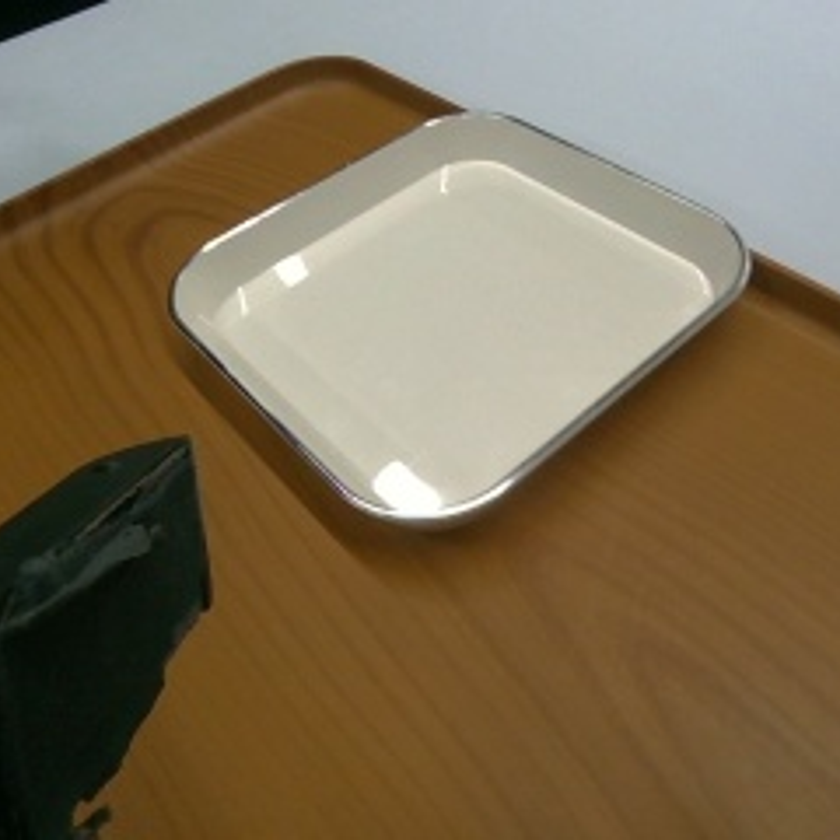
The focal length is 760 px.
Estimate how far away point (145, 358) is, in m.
0.26
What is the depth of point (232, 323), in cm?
26.5
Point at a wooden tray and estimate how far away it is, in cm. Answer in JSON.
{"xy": [649, 659], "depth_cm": 17.9}
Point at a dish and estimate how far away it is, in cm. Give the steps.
Position in the image: (435, 309)
Endpoints: (282, 431), (600, 162)
Apparent span = √((600 - 282)² + (431 - 162)²) = 417 px
Actual span ≈ 14.8 cm
Depth = focal length × actual span / apparent span = 760 × 14.8 / 417 = 27.0 cm
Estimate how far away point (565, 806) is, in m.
0.16
